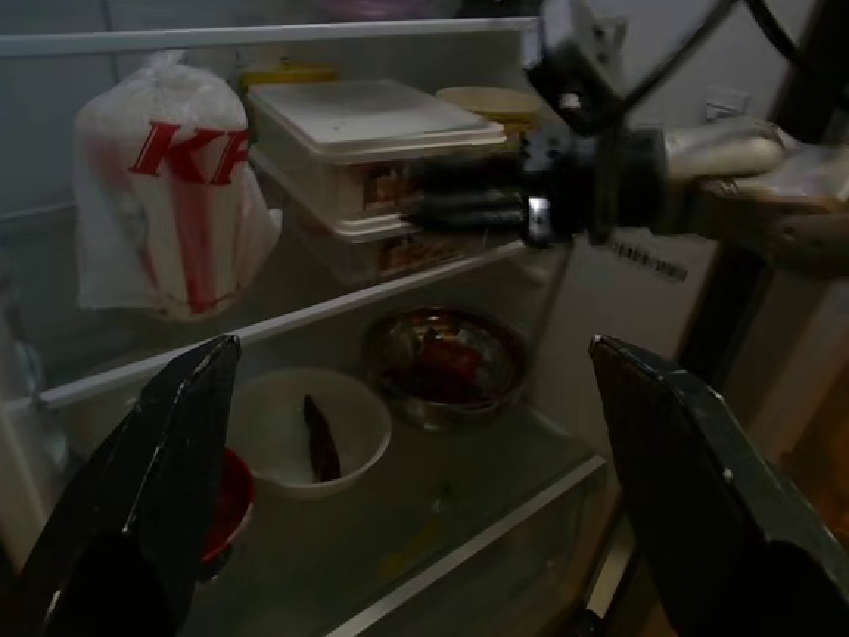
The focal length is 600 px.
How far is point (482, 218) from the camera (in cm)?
32.2
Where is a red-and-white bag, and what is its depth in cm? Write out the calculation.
Position in the image: (173, 188)
Opposite edges: (75, 190), (257, 183)
Apparent size = sqrt((257 - 75)^2 + (190 - 183)^2) = 182 px
Real size: about 10.7 cm
Distance from the camera = focal length * real size / apparent size = 600 * 10.7 / 182 = 35.3 cm
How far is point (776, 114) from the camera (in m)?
0.405
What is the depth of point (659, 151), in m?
0.273
